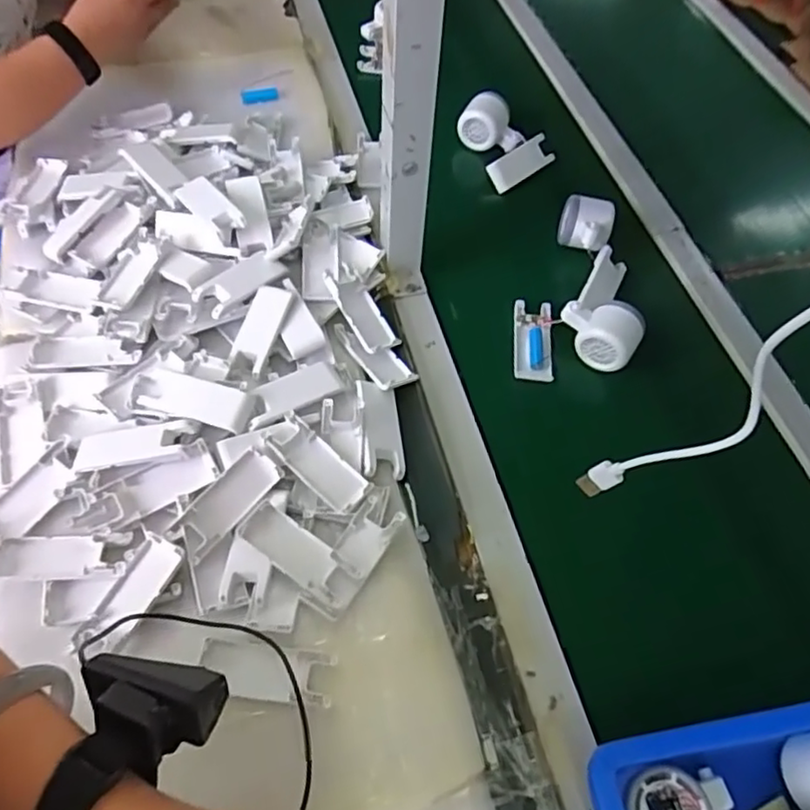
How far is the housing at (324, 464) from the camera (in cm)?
55.5
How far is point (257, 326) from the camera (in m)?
0.63
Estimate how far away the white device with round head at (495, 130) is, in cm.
85.4
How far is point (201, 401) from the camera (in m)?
0.56
